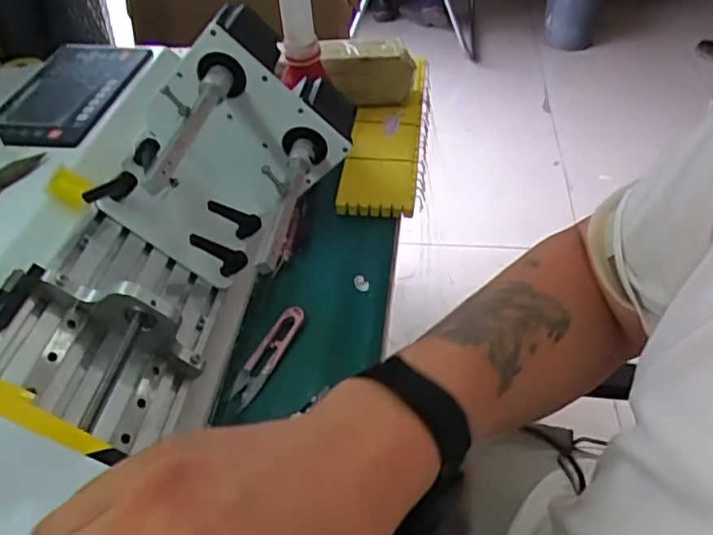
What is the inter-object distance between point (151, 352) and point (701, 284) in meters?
0.329

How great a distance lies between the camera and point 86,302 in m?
0.386

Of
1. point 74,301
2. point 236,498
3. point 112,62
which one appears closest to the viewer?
point 236,498

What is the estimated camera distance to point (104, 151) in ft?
1.553

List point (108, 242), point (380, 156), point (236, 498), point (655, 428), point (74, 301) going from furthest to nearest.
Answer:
point (380, 156), point (108, 242), point (74, 301), point (655, 428), point (236, 498)

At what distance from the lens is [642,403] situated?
0.300 meters

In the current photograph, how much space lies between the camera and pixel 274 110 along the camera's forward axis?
1.571 ft

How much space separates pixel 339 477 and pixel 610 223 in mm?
243

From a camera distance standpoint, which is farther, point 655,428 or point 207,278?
point 207,278

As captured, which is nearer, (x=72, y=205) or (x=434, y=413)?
(x=434, y=413)

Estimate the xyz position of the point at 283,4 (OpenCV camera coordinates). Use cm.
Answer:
(-7.3, -26.4, 60.9)

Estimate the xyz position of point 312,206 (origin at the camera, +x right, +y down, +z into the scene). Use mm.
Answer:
(-45, -62, 616)

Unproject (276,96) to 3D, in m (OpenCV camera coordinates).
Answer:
(-0.062, -0.132, 0.469)

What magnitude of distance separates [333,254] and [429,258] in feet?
3.497

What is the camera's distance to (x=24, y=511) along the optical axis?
0.285 m

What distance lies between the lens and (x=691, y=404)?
24.9cm

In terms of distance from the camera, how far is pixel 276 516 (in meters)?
0.225

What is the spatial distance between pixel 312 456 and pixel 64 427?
0.476 ft

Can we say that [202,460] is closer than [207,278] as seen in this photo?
Yes

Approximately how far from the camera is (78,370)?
1.267ft

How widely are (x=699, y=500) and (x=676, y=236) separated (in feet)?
0.480

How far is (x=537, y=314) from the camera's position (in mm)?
370

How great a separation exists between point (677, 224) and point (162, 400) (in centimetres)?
33.1
